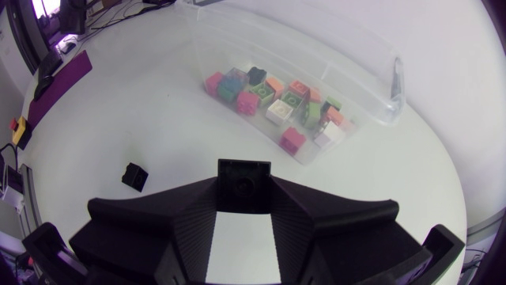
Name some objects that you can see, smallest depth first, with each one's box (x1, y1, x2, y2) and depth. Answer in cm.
clear plastic bin: [177, 0, 405, 164], 14.1 cm
green toy block: [321, 97, 342, 113], 14.4 cm
pink toy block: [340, 119, 356, 133], 14.9 cm
pink toy block: [309, 89, 322, 104], 15.4 cm
pink toy block: [289, 80, 309, 98], 16.2 cm
white toy block: [314, 121, 346, 148], 17.6 cm
green toy block: [301, 102, 321, 129], 18.0 cm
green toy block: [281, 91, 303, 110], 18.1 cm
pink toy block: [265, 77, 285, 101], 18.2 cm
green toy block: [250, 83, 274, 108], 20.7 cm
white toy block: [266, 99, 293, 126], 21.4 cm
pink toy block: [279, 127, 306, 155], 24.0 cm
pink toy block: [236, 92, 259, 116], 25.2 cm
green toy block: [217, 85, 237, 103], 27.7 cm
pink toy block: [206, 72, 223, 97], 28.3 cm

